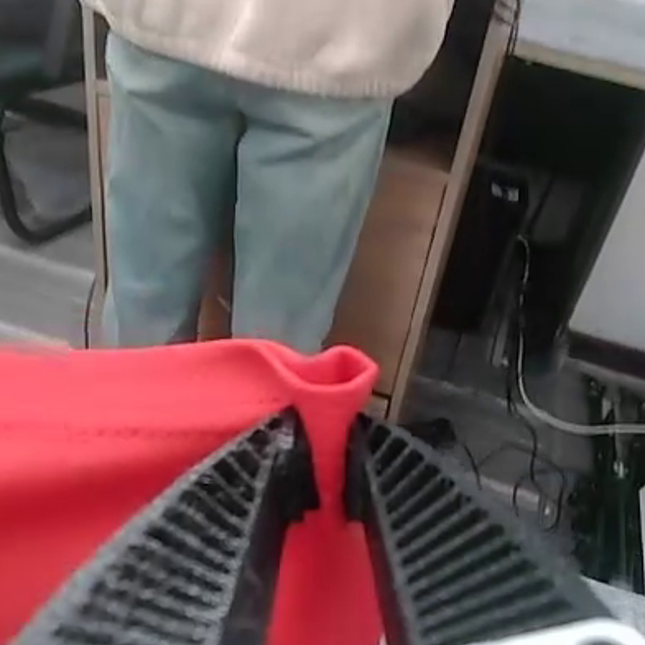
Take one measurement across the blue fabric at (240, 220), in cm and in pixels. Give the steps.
True size ≈ 30.2 cm
Edge pixels: (107, 188), (355, 248)
Apparent size = √((355 − 107)² + (248 − 188)²) = 255 px
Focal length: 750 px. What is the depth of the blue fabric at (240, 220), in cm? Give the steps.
Distance = focal length × true size ÷ apparent size = 750 × 30.2 ÷ 255 = 88.8 cm
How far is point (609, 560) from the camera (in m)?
1.175
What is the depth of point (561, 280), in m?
1.589
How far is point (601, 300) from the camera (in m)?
1.599
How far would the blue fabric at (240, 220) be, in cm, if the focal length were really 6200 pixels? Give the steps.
Distance = focal length × true size ÷ apparent size = 6200 × 30.2 ÷ 255 = 734.3 cm
